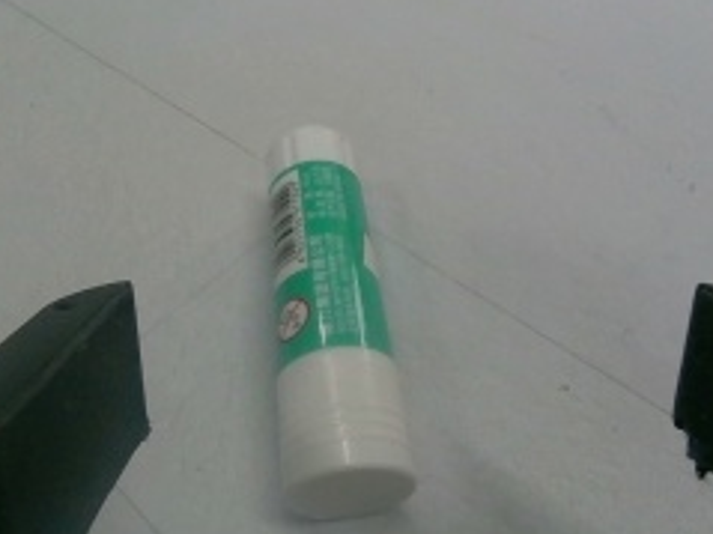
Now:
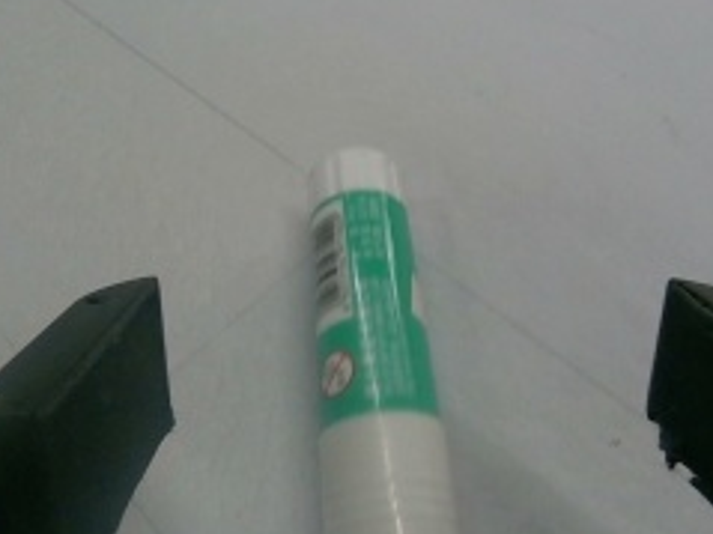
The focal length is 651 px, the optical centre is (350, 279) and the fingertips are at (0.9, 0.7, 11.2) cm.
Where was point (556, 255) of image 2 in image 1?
[504, 225]
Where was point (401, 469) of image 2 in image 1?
[349, 397]
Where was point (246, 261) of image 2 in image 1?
[208, 240]
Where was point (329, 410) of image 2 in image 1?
[285, 352]
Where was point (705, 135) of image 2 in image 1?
[639, 121]
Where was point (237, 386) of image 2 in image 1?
[198, 351]
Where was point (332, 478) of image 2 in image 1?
[286, 411]
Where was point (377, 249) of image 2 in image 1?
[330, 209]
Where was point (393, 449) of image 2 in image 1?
[343, 379]
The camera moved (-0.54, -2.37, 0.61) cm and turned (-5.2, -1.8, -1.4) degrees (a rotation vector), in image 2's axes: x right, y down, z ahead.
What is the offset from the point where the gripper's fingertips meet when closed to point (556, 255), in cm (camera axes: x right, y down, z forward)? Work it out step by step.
Match in image 1: (504, 225)
Lens distortion: small
Corrected for the turn = (504, 225) rotated by (5.2, 1.8, 1.4) degrees = (530, 168)
Shift in y = 168 − 255 = -87 px
Pixels from centre = 168 − 279 = -111 px
Depth = (focal length × move down − pixels from centre × move ahead) ÷ shift = (651 × (-2.37) − (-111) × 0.61) ÷ (-87) = (-1542.87 − (-67.71)) ÷ (-87) = -1475.16 ÷ (-87) = 17.0 cm
Right of the camera = (x − centre x) × depth ÷ focal length = (556 − 350) × 17.0 ÷ 651 = 5.4 cm
Down from the camera = (y − centre y) × depth ÷ focal length = (255 − 279) × 17.0 ÷ 651 = -0.6 cm
Offset = (right, down, depth) − fingertips = (5.4, -0.6, 17.0) − (0.9, 0.7, 11.2) = (4.5, -1.3, 5.8) cm
Between the fingers? no
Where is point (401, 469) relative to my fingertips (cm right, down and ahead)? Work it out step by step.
Match in image 1: (349, 397)
Lens distortion: small
Corrected for the turn = (349, 397) rotated by (5.2, 1.8, 1.4) degrees = (367, 337)
Shift in y = 337 − 469 = -132 px
Pixels from centre = 337 − 279 = 58 px
Depth = (focal length × move down − pixels from centre × move ahead) ÷ shift = (651 × (-2.37) − 58 × 0.61) ÷ (-132) = (-1542.87 − 35.38) ÷ (-132) = -1578.25 ÷ (-132) = 12.0 cm
Right of the camera = (x − centre x) × depth ÷ focal length = (401 − 350) × 12.0 ÷ 651 = 0.9 cm
Down from the camera = (y − centre y) × depth ÷ focal length = (469 − 279) × 12.0 ÷ 651 = 3.5 cm
Offset = (right, down, depth) − fingertips = (0.9, 3.5, 12.0) − (0.9, 0.7, 11.2) = (0.0, 2.8, 0.8) cm
Between the fingers? no
